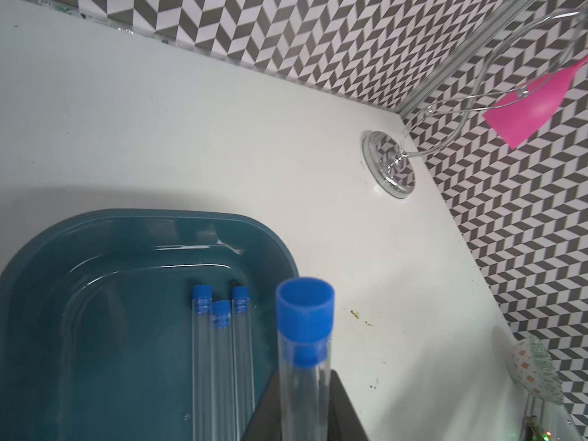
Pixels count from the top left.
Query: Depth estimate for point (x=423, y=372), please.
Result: about 0.35 metres
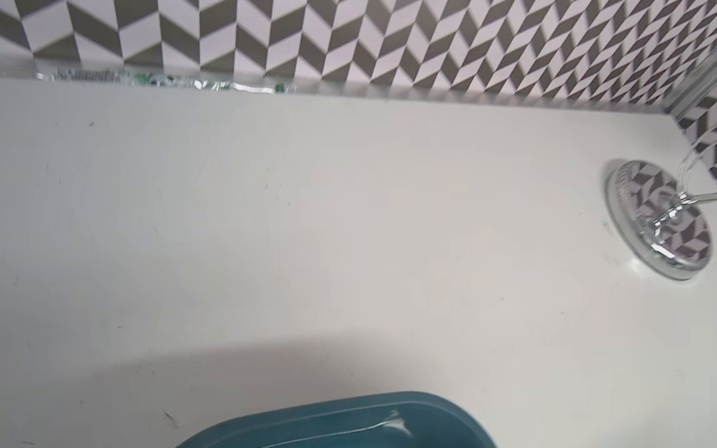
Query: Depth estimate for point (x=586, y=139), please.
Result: about 0.51 metres
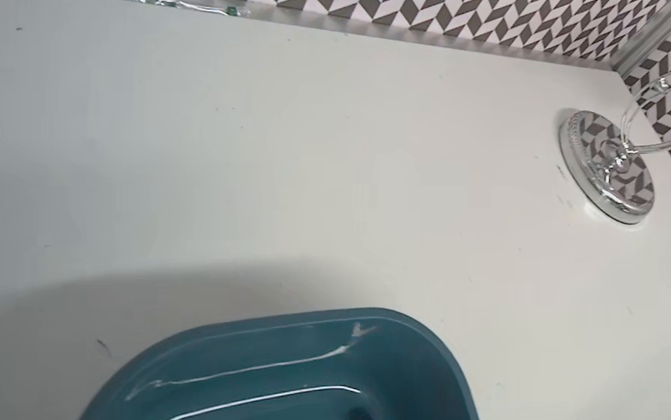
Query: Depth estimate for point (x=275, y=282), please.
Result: about 0.32 metres
